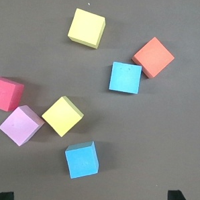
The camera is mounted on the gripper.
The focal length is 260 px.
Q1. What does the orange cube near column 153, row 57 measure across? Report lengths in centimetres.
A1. 6.4 cm

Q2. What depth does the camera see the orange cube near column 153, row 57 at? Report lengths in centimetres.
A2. 54.0 cm

